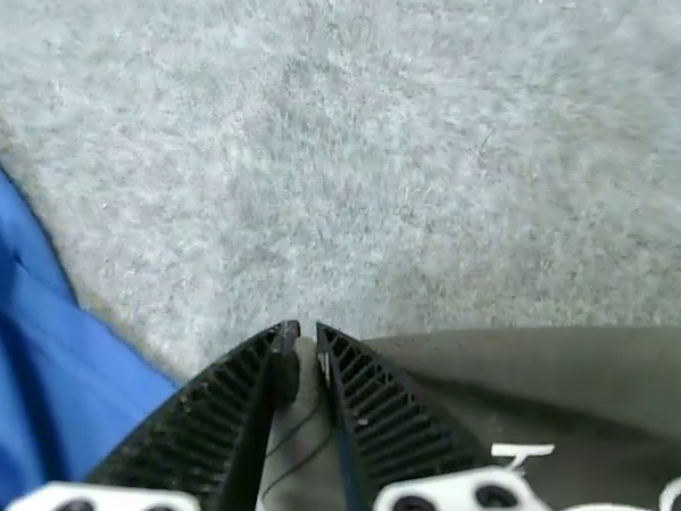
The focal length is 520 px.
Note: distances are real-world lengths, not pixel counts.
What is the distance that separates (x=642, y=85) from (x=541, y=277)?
0.078m

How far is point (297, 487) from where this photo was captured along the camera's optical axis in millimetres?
133

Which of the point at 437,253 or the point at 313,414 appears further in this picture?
the point at 437,253

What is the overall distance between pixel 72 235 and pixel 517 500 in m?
0.165

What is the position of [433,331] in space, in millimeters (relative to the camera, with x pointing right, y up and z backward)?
(31, -26, -176)

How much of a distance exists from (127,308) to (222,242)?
0.040 meters

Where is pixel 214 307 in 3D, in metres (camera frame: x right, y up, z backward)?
(-0.044, -0.018, -0.179)

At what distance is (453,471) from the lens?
0.083 meters

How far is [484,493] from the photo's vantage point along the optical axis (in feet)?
0.252

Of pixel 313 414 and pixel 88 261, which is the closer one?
pixel 313 414

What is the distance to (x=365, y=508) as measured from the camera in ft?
0.260

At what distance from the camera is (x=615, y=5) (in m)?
0.190

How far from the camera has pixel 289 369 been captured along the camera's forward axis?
12.2 centimetres

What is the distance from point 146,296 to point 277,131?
0.074 metres

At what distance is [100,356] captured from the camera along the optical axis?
16.5 cm

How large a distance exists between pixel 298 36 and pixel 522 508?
168 millimetres

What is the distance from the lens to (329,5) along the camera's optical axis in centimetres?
19.0

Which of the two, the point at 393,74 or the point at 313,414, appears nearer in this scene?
the point at 313,414

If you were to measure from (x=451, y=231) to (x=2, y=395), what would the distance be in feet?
0.499

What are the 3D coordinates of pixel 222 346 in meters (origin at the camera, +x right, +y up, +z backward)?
(-0.040, -0.031, -0.176)

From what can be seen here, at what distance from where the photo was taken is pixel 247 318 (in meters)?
0.178
